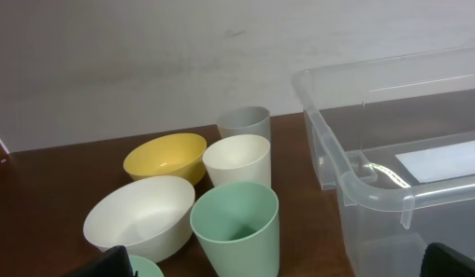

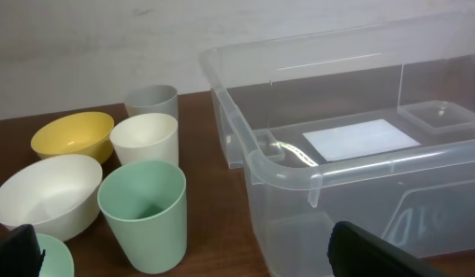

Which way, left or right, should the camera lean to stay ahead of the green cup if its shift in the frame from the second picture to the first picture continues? right
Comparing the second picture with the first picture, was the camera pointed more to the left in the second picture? no
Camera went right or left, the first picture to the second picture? right
